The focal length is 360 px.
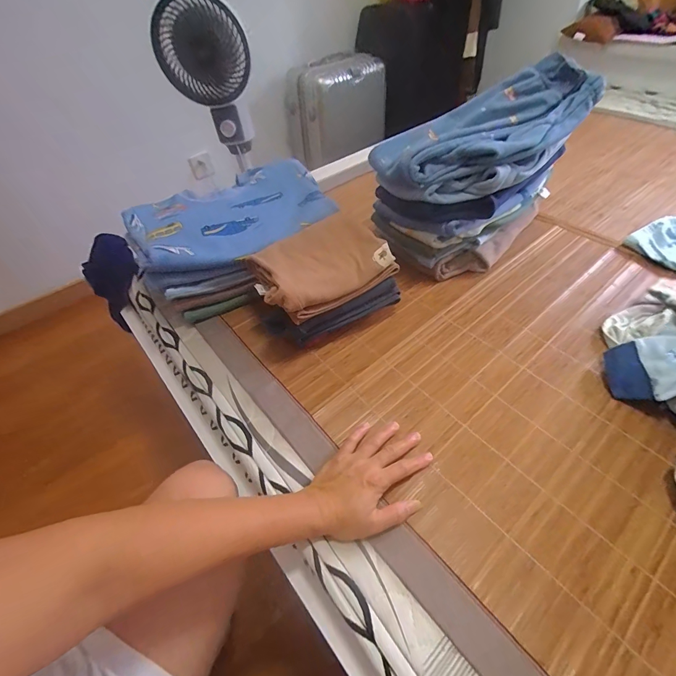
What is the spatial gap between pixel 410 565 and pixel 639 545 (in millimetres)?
245

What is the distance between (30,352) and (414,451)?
132.1 cm

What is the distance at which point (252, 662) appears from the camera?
27.05 inches

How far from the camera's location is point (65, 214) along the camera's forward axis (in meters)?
0.937

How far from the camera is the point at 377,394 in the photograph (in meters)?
0.531

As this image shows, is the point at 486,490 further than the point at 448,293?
No

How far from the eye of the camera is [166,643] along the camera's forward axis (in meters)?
0.373

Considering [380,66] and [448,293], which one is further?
[380,66]

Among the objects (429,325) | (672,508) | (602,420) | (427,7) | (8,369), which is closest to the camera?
(672,508)

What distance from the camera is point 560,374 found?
20.93 inches

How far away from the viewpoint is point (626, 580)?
0.368 m

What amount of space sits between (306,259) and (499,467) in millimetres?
384

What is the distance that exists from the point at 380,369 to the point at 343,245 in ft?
0.661

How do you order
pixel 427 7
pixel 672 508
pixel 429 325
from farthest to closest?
pixel 427 7 → pixel 429 325 → pixel 672 508

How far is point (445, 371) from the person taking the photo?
551mm

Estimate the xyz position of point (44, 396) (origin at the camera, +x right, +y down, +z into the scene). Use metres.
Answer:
(-0.902, 0.180, 1.121)

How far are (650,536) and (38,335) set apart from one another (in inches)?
62.43

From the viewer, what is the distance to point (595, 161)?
939 millimetres

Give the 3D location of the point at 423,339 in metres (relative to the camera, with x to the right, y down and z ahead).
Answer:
(0.139, 0.003, 0.594)

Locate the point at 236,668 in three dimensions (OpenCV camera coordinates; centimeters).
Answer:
(-19.0, 61.9, 68.1)

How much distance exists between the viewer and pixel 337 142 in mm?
1483

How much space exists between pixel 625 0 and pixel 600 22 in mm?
73

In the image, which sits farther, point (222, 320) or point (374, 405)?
point (222, 320)
